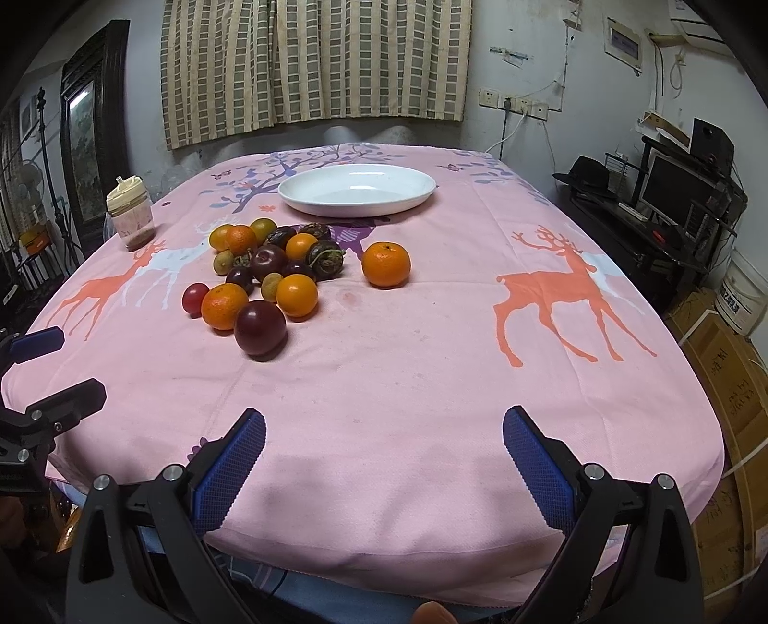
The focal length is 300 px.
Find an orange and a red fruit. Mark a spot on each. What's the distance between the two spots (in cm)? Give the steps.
Orange: pixel (385, 260), depth ≈ 25.7 cm
Red fruit: pixel (193, 297), depth ≈ 23.3 cm
Gap across the image ≈ 18.2 cm
Depth gap = 25.7 - 23.3 = 2.4 cm
Straight-line distance = √(gap across the image² + depth gap²) = √(18.2² + 2.4²) = 18.4 cm
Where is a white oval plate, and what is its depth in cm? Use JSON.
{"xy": [348, 191], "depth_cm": 47.6}
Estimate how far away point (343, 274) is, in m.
0.29
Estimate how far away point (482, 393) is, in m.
0.18
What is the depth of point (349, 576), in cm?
10.9
